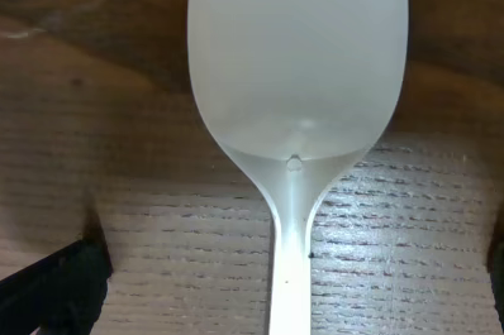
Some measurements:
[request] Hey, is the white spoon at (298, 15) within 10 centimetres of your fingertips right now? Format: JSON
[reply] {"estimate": true}
